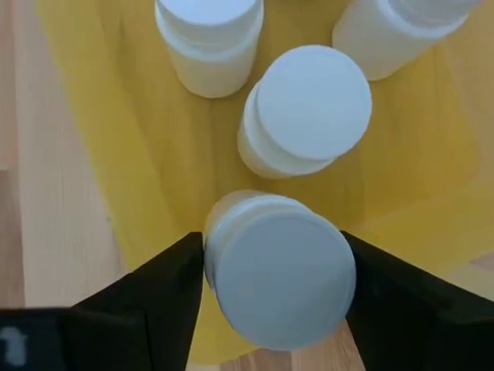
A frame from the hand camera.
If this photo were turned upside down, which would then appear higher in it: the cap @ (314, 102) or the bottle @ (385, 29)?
The cap.

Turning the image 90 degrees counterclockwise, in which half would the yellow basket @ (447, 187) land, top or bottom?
Top.

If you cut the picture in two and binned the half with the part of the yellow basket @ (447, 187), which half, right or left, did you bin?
Right.

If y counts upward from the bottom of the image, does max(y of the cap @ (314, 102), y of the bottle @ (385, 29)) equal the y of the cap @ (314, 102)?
No.

